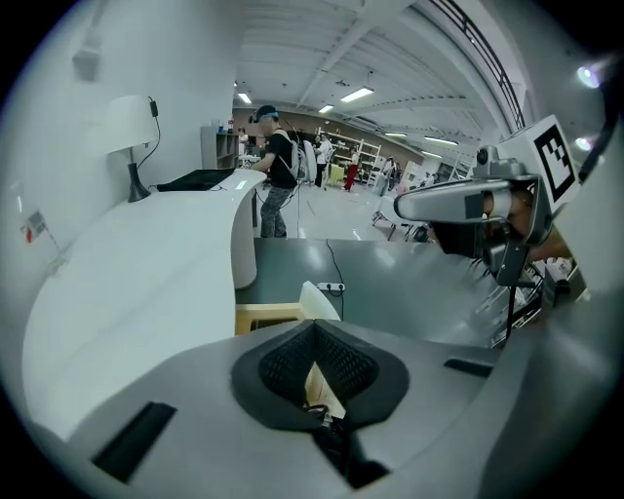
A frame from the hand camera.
(1) For the spot at <376, 235> and the drawer at <266, 313>, which is farther from the camera?
(A) the spot at <376, 235> (B) the drawer at <266, 313>
Solution: (A)
(2) Tell me the distance from the viewpoint to the spot at <401, 251>.
(A) 1.82 m (B) 1.29 m (C) 2.57 m
Solution: (A)
(3) Would you say the spot at <200, 288> or the spot at <267, 302> is farther from the camera?
(A) the spot at <200, 288> (B) the spot at <267, 302>
Solution: (B)
(4) From where the camera stands, is the spot at <392, 254> or the spot at <379, 144> closer?
(A) the spot at <379, 144> (B) the spot at <392, 254>
Solution: (B)
